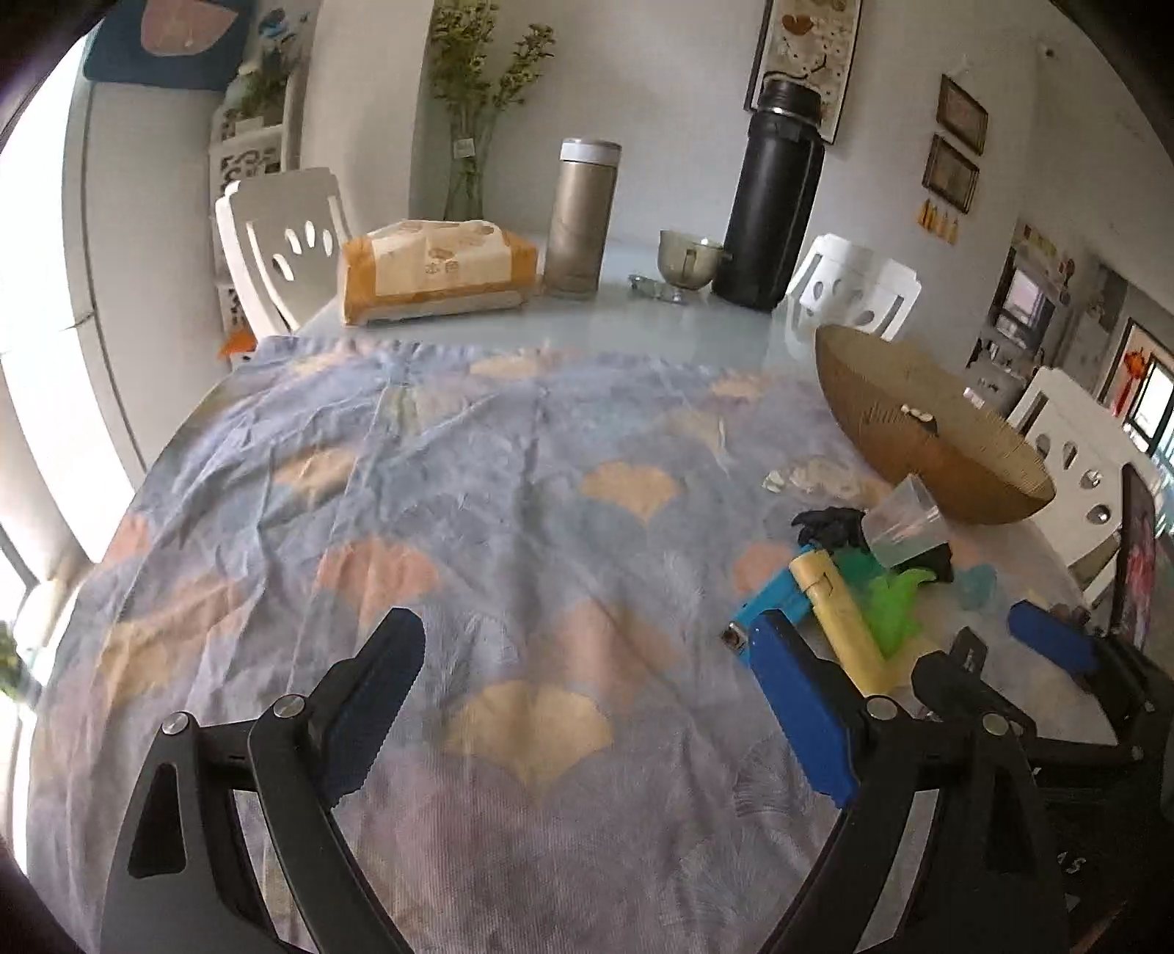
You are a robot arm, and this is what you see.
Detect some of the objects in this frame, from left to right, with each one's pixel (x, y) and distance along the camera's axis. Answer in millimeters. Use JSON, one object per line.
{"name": "white plastic chair", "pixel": [282, 235], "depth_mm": 455}
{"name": "beige tumbler", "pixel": [588, 175], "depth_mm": 402}
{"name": "metal cup", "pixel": [685, 260], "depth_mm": 588}
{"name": "black thermos", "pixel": [781, 169], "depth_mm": 466}
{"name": "blue plastic tool", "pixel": [783, 594], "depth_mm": 183}
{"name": "yellow cylindrical tube", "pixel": [814, 572], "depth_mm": 179}
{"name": "white plastic chair", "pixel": [840, 281], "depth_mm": 784}
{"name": "green plastic toy", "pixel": [888, 607], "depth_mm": 169}
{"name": "brown woven basket", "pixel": [905, 414], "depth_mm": 224}
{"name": "clear plastic cup", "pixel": [909, 523], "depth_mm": 171}

